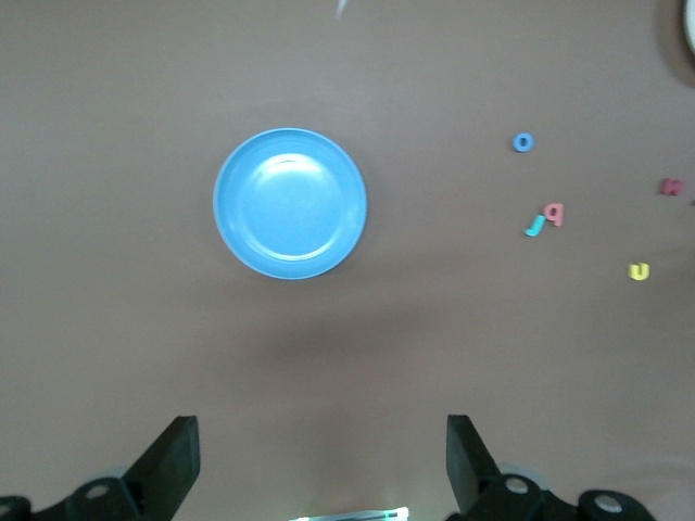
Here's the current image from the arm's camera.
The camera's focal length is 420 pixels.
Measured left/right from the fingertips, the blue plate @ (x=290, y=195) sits 0.07 metres left.
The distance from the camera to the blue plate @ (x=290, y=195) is 0.57 metres.
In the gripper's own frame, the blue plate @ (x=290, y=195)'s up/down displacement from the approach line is 0.12 metres up.
